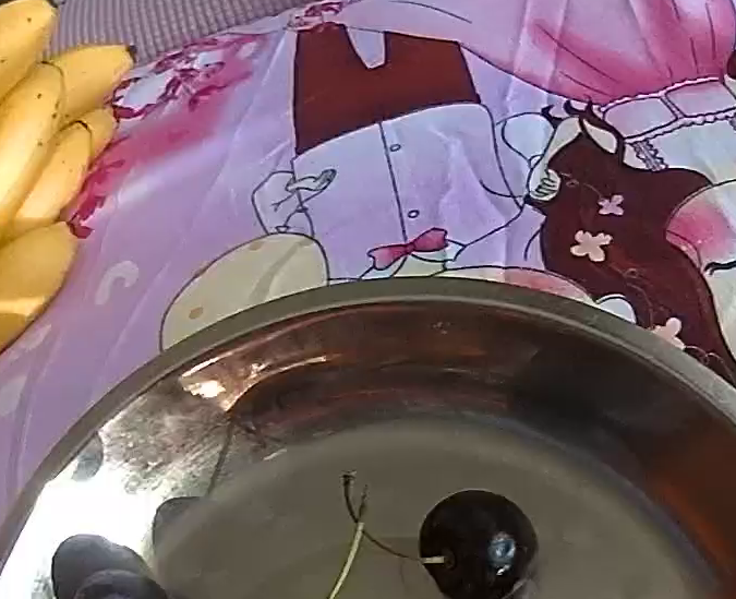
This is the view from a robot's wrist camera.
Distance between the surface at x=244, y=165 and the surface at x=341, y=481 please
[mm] Around 155 millimetres.
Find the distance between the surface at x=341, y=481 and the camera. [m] 0.183 metres from the camera.
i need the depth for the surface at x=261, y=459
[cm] Around 19.0 centimetres.
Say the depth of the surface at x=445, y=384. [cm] The depth is 18.2 centimetres.
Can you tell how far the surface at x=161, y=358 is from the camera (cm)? Maybe 18.4 centimetres.
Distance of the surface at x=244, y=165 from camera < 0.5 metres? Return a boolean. true
